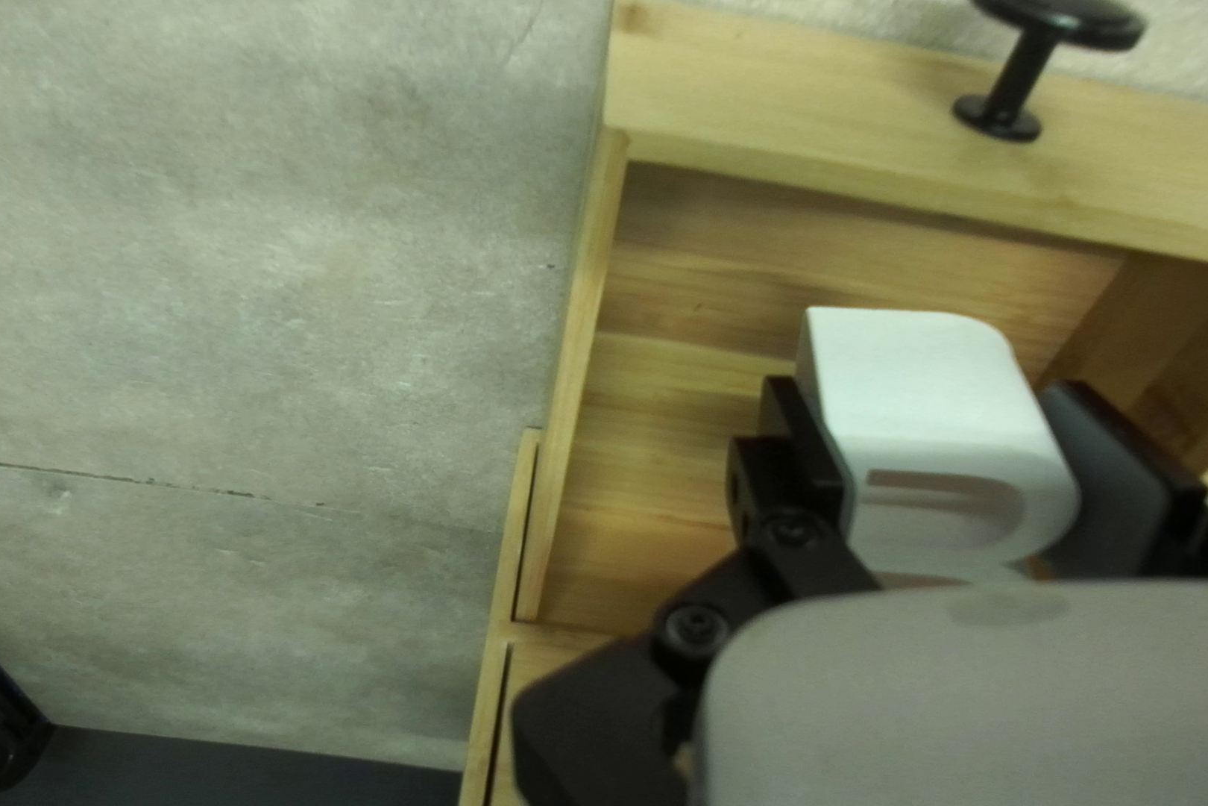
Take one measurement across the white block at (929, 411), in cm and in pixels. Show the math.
Physical size ≈ 5.8 cm
Edges: (898, 310), (978, 567)
Size in the image = √((978 − 898)² + (567 − 310)²) = 269 px
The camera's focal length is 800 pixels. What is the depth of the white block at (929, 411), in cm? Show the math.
Distance from the camera = focal length × physical size / size in the image = 800 × 5.8 / 269 = 17.2 cm
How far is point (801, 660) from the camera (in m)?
0.075
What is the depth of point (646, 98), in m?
0.140
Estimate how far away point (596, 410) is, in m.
0.265
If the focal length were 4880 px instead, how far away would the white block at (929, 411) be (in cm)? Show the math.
Distance from the camera = focal length × physical size / size in the image = 4880 × 5.8 / 269 = 105.2 cm
